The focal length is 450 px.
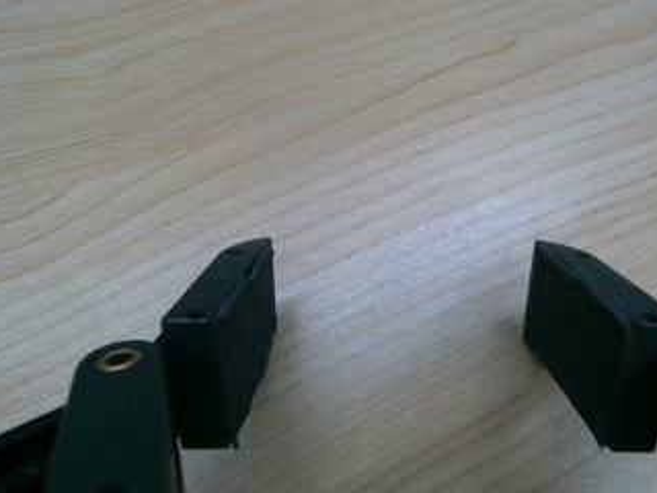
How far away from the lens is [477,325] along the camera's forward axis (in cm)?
10.6

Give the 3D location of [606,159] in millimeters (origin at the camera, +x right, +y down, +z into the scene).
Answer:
(85, -27, 129)

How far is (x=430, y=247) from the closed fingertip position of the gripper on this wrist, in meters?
0.013

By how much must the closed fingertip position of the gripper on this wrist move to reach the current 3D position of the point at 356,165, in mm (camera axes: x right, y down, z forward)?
(-9, -32, 21)

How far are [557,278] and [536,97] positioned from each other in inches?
3.53

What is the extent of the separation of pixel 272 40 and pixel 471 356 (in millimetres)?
131

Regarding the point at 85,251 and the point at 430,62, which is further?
the point at 430,62

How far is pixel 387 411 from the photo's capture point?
0.320 feet

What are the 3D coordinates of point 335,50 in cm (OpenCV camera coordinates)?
(0.3, -7.1, 16.1)

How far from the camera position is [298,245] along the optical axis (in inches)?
4.73

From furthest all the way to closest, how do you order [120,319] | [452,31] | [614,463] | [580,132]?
[452,31]
[580,132]
[120,319]
[614,463]

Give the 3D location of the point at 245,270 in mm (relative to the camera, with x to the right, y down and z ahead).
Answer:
(-14, 4, 80)

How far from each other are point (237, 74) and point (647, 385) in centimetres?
14.6

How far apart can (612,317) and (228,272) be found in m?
0.062

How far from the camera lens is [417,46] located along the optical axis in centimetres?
16.0

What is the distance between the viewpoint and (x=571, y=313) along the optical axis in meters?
0.075

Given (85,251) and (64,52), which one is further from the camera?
(64,52)

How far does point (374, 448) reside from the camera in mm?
94

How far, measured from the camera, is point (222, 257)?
0.086 m

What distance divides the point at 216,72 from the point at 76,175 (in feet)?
0.186

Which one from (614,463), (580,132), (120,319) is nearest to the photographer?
(614,463)

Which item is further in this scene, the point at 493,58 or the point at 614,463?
the point at 493,58

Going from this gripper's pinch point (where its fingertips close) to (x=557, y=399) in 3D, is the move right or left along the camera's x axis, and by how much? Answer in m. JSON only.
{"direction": "right", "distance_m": 0.034}

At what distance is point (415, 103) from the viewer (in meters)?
0.145

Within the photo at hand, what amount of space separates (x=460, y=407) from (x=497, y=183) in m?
0.065

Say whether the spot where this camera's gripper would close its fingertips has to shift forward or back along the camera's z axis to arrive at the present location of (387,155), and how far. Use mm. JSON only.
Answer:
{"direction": "forward", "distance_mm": 22}

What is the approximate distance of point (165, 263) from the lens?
12.0 centimetres
